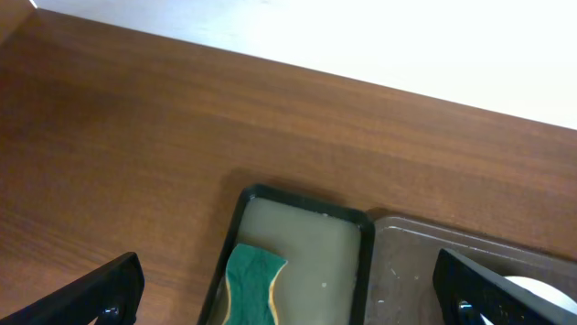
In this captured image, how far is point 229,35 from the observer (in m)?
0.548

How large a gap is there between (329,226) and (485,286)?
14.24 inches

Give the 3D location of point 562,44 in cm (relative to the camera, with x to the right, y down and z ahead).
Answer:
(39.9, -17.1, 42.5)

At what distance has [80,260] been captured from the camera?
1.255 ft

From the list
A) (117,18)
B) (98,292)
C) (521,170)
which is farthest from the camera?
(117,18)

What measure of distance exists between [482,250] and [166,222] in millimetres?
461

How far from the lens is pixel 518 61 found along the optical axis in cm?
46.4

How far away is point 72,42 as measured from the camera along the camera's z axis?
55.2cm

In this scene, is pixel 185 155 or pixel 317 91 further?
pixel 317 91

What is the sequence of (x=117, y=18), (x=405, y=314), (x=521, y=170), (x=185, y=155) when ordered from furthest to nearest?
(x=117, y=18), (x=521, y=170), (x=185, y=155), (x=405, y=314)

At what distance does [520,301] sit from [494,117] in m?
0.614

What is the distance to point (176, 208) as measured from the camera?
426 mm

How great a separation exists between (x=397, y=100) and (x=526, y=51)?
0.657 feet

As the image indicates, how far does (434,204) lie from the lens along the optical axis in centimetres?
46.6

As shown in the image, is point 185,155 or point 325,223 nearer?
point 325,223

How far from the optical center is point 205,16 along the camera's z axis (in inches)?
20.52

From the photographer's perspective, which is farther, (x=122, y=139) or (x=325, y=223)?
(x=122, y=139)

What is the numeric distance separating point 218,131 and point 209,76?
12.1 cm

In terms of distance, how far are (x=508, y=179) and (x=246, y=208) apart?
0.445m

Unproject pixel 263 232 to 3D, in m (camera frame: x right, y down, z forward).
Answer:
(-0.035, 0.098, 0.418)

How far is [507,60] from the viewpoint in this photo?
46.6 cm

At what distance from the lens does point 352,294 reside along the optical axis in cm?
39.1

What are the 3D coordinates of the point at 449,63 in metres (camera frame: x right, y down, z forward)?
(0.272, -0.167, 0.495)
